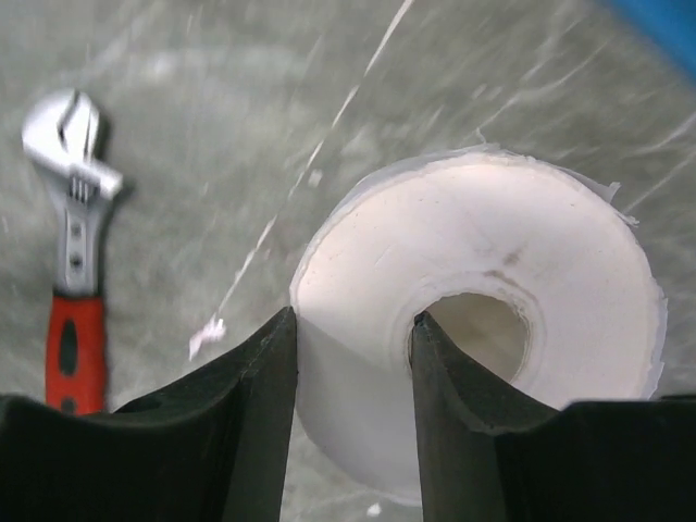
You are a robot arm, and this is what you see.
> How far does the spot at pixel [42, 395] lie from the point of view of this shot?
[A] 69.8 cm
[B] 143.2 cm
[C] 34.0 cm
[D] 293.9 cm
C
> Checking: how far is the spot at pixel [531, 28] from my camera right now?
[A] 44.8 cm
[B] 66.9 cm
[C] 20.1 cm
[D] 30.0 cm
D
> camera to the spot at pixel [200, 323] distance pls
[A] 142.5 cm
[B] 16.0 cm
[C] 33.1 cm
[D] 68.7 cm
C
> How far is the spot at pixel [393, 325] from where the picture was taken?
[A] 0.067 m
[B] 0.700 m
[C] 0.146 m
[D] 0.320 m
C
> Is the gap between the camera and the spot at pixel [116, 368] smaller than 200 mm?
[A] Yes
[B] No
B
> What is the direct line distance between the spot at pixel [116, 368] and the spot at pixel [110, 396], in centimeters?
2.2 cm.
